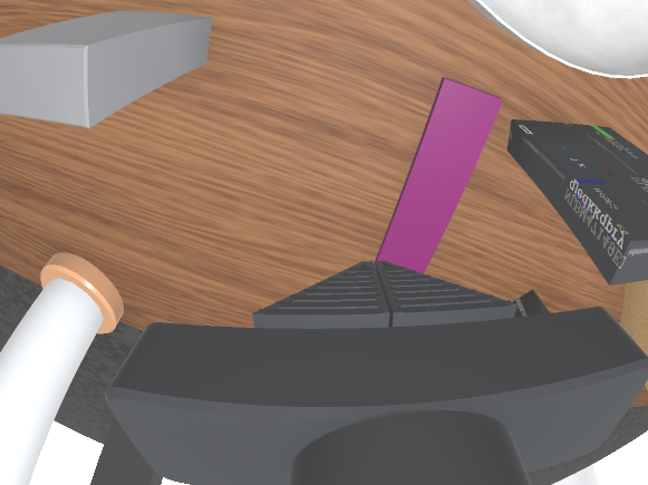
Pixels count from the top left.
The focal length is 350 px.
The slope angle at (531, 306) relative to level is 90 degrees.
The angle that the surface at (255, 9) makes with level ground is 0 degrees.
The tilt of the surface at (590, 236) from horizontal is 90 degrees.
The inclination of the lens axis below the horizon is 52 degrees.
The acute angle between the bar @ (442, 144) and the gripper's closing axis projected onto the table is 76 degrees.
